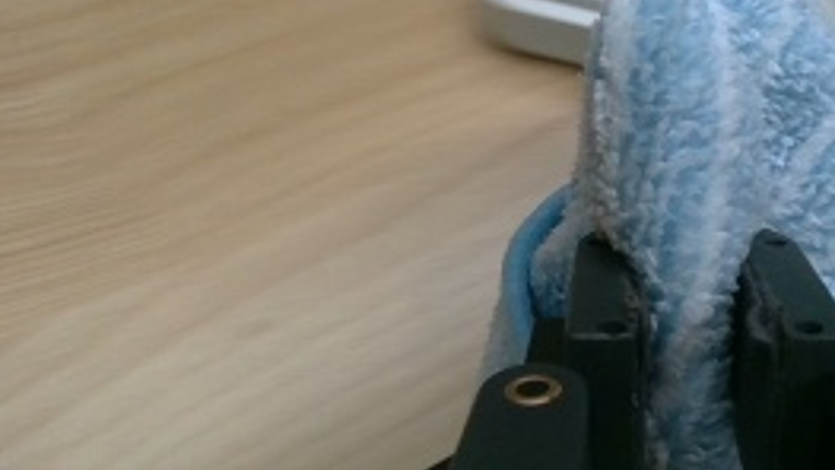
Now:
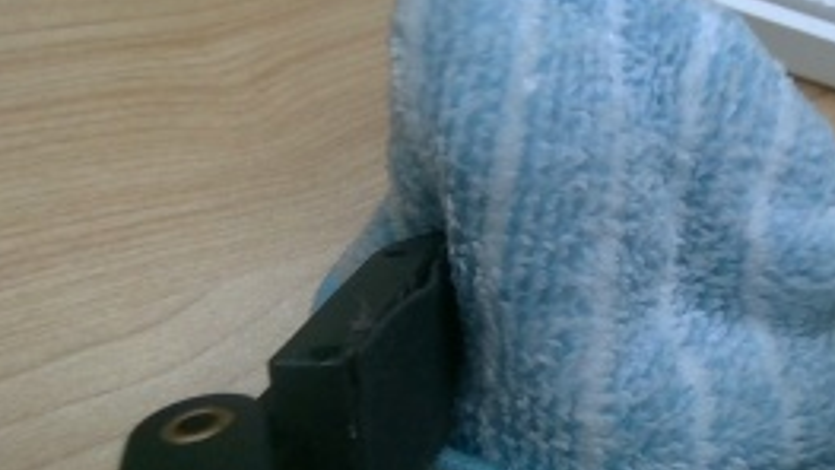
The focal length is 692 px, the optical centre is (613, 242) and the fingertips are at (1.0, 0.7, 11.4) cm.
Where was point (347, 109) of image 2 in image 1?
[170, 141]
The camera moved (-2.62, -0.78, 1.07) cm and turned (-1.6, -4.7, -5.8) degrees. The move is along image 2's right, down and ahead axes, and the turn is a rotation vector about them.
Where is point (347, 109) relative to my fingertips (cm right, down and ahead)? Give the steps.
Same point in image 1: (170, 141)
Lens distortion: small
Without the rotation = (170, 141) rotated by (1.6, 4.7, 5.8) degrees = (257, 87)
Parallax in x = 257 - 347 = -90 px
Pixels from centre = 257 - 613 = -356 px
Depth = (focal length · move right - pixels from centre · move ahead) / parallax = (692 · (-2.62) - (-356) · 1.07) / (-90) = (-1813.04 - (-380.92)) / (-90) = -1432.12 / (-90) = 15.9 cm
Right of the camera = (x - centre x) · depth / focal length = (347 - 613) · 15.9 / 692 = -6.1 cm
Down from the camera = (y - centre y) · depth / focal length = (109 - 242) · 15.9 / 692 = -3.1 cm
Offset = (right, down, depth) - fingertips = (-6.1, -3.1, 15.9) - (1.0, 0.7, 11.4) = (-7.1, -3.8, 4.5) cm
Between the fingers? no
